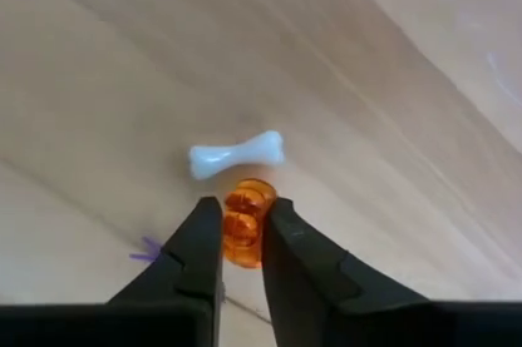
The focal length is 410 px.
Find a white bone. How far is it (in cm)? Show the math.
Location: (236, 155)
Edge pixels: (190, 164), (283, 145)
Span in pixels = sqrt((283 - 190)^2 + (164 - 145)^2) = 95 px
Actual span ≈ 2.6 cm
Distance from the camera = focal length * actual span / span in pixels = 410 * 2.6 / 95 = 11.2 cm
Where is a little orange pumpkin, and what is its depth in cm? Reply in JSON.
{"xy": [246, 222], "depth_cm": 10.4}
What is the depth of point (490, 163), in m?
0.119
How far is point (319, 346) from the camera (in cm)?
6.5
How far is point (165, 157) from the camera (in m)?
0.110
